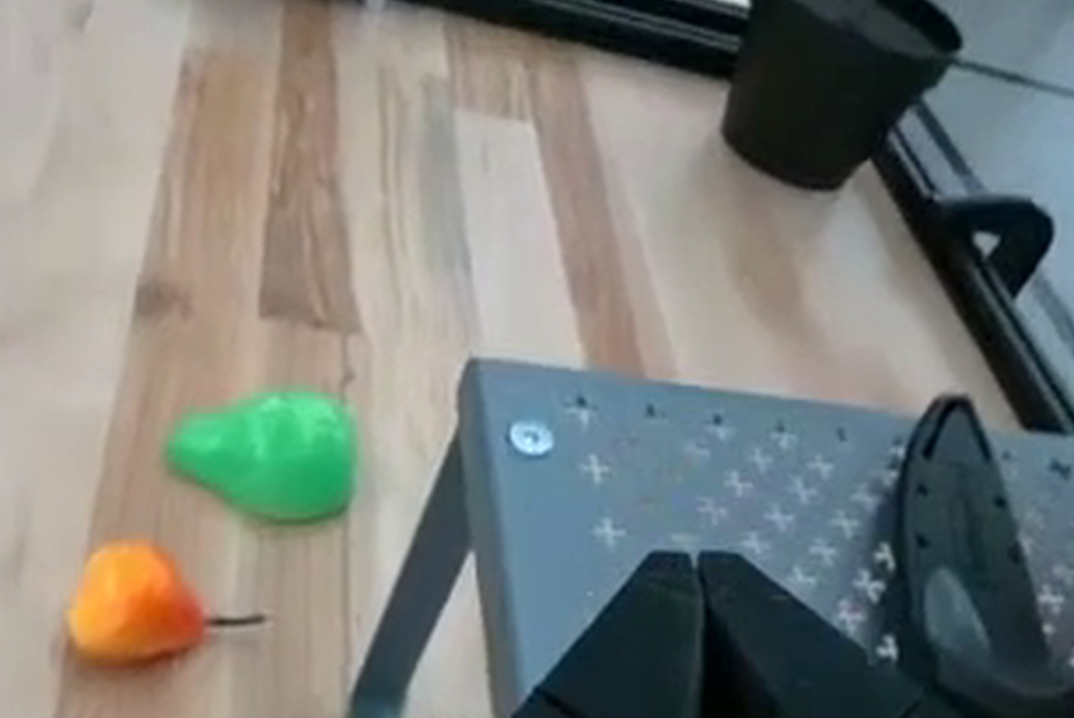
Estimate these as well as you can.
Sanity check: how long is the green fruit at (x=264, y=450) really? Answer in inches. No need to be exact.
Best guess, 2 in.
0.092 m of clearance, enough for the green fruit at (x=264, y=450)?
Yes.
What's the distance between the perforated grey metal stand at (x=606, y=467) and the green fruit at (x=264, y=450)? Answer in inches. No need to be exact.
About 7 in.
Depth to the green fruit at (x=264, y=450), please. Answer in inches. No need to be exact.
Roughly 14 in.
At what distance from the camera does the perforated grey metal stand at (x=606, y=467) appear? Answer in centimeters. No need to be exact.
Looks like 23 cm.
